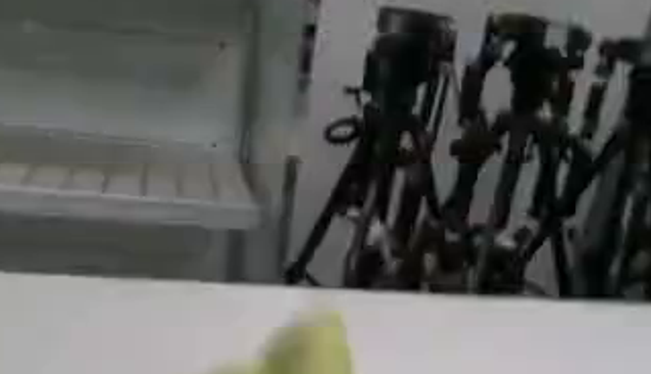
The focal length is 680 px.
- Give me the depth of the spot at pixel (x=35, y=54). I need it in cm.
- 126.5 cm.
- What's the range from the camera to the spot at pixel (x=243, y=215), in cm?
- 101.9 cm.
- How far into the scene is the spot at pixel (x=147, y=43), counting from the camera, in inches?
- 51.5 in.
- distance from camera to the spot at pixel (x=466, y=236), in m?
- 1.298 m.
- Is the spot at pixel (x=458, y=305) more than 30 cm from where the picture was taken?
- Yes.
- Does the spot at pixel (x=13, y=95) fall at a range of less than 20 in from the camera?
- No.
